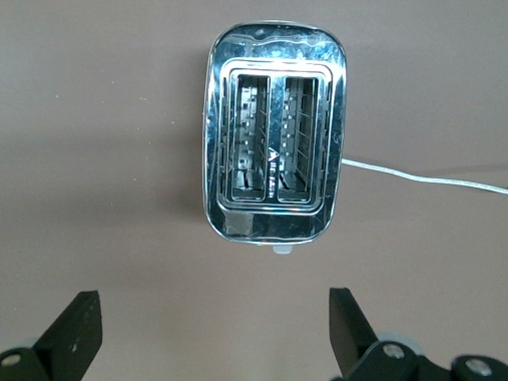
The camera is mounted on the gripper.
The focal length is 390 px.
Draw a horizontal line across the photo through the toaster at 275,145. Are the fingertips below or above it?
below
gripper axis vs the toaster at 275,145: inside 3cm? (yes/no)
no
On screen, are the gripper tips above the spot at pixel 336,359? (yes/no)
yes
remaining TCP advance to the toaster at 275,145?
0.268m
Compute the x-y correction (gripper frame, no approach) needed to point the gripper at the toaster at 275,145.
right 0.051m / up 0.039m
